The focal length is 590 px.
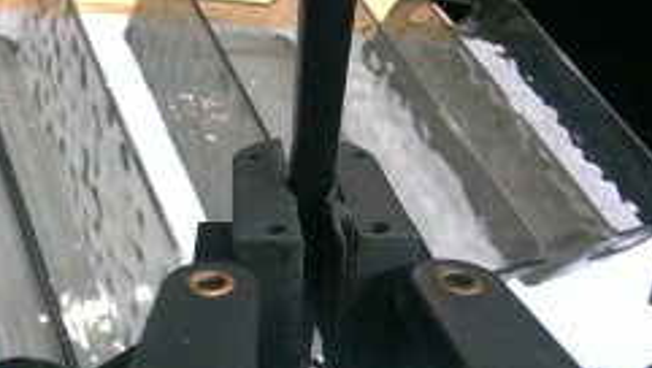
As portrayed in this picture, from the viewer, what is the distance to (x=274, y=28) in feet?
1.546

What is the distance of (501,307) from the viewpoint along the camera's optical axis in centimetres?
7.1

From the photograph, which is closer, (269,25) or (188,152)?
(188,152)

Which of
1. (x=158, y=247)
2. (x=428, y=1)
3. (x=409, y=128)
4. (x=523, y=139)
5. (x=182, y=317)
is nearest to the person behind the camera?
(x=182, y=317)

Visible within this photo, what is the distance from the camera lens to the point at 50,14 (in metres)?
0.284

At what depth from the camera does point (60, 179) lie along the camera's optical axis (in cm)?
29.0

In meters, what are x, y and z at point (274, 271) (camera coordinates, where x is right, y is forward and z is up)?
(-0.007, 0.078, -0.012)

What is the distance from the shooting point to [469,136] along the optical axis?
18.89 inches

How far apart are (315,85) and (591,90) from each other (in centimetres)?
54.1

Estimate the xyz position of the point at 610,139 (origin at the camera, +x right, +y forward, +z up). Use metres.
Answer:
(0.247, 0.555, 0.040)

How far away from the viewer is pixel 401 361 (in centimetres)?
8.4

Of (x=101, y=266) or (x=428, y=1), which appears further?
(x=428, y=1)

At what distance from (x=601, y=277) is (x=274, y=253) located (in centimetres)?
51.2

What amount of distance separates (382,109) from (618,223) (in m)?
0.264

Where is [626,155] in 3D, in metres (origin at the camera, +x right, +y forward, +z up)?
(0.257, 0.547, 0.025)

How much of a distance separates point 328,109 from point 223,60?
9.21 inches

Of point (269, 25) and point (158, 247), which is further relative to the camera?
point (269, 25)

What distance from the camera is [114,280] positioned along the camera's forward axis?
0.257 metres

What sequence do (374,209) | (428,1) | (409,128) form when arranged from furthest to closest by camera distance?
(428,1) > (409,128) > (374,209)

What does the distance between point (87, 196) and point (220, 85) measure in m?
0.091

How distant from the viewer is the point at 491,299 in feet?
0.239

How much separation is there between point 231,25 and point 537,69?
312mm

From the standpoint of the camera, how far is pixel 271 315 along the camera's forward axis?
0.079m
